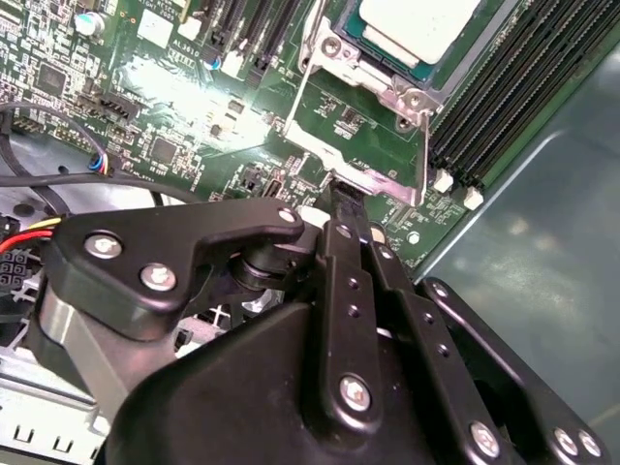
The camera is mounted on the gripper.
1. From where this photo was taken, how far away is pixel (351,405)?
Pixel (351,405) sits about 61 millimetres away.
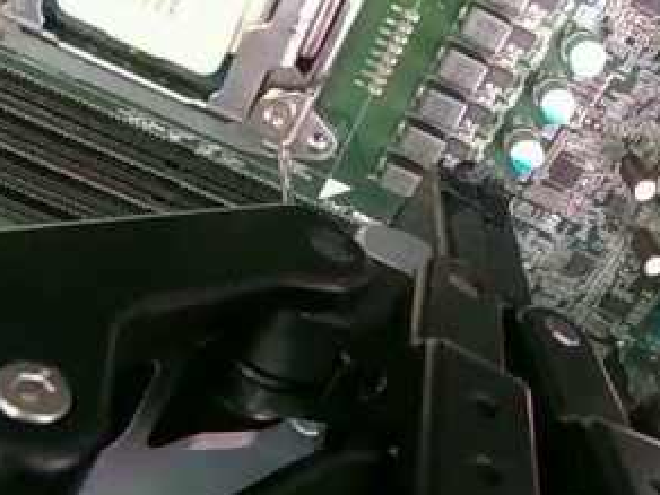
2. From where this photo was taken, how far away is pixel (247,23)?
Pixel (247,23) sits about 200 millimetres away.
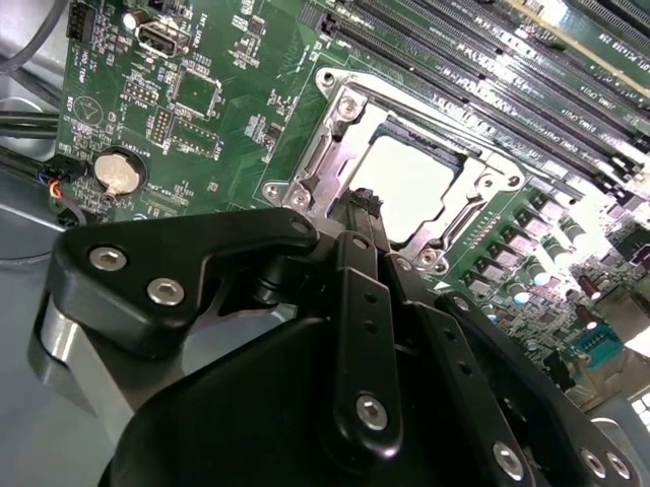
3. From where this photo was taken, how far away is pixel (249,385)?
Pixel (249,385) sits about 67 millimetres away.
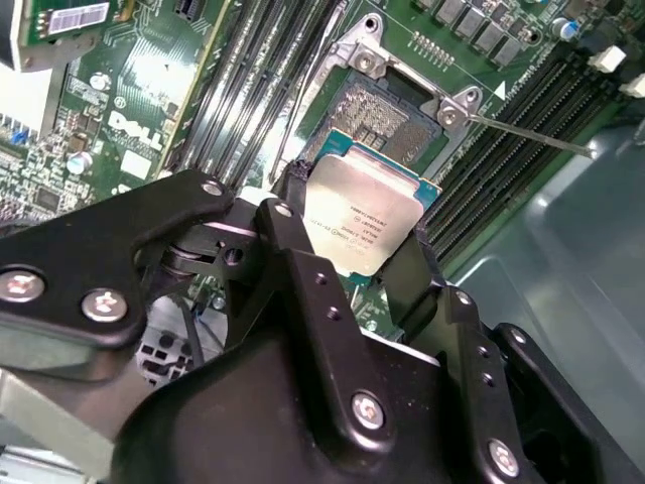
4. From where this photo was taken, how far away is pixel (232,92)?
Pixel (232,92) sits about 180 millimetres away.
